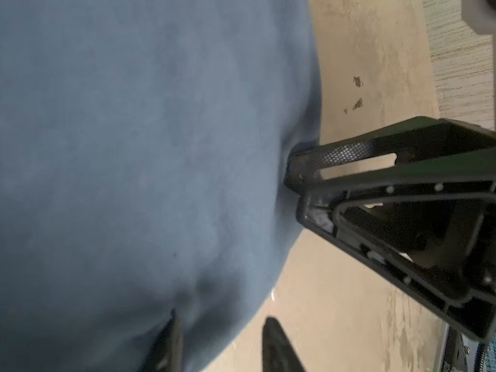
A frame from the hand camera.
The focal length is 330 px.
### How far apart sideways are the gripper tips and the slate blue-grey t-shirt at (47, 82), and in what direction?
It comes to 0.035m left.

